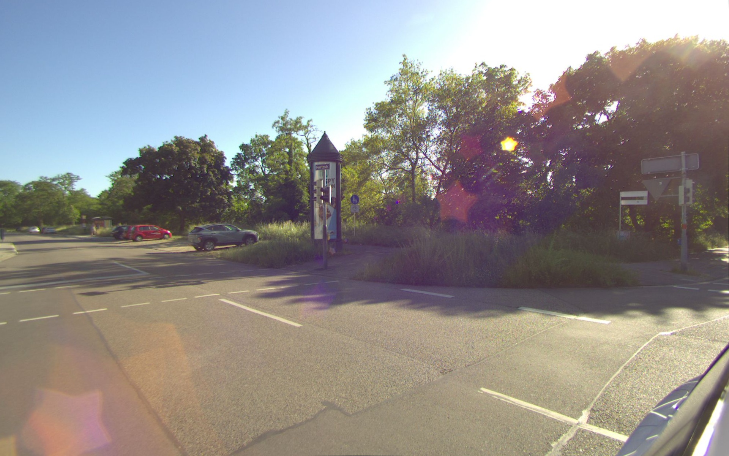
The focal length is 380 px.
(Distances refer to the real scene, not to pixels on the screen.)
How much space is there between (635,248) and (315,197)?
46.2ft

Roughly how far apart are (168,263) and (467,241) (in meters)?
11.6

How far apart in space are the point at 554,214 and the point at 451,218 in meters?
6.47

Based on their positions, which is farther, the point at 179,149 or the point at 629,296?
the point at 179,149

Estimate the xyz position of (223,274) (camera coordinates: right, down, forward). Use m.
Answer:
(-4.18, 1.52, 11.61)

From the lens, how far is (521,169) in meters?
24.8

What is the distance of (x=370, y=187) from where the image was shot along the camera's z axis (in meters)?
27.0

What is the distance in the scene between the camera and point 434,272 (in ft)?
33.5

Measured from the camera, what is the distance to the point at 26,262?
1638 centimetres

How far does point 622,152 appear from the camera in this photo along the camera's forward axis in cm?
1996

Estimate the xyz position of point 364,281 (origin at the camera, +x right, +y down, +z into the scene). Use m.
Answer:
(0.13, 1.54, 10.37)

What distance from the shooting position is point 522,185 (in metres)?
23.1

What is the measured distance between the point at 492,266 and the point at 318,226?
9033 mm

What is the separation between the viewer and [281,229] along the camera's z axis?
29.2 m

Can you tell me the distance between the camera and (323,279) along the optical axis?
418 inches

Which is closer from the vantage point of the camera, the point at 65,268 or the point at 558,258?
the point at 558,258

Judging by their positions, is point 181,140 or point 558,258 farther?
point 181,140

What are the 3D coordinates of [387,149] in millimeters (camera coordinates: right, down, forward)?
(1862, -4749, 25026)

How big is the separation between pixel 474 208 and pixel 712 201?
66.1ft

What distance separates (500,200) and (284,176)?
21.4 metres

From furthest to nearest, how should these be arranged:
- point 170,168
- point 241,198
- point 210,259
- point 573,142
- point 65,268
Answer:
1. point 241,198
2. point 170,168
3. point 573,142
4. point 210,259
5. point 65,268

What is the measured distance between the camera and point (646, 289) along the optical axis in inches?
348

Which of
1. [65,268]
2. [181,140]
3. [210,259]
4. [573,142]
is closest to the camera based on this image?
[65,268]
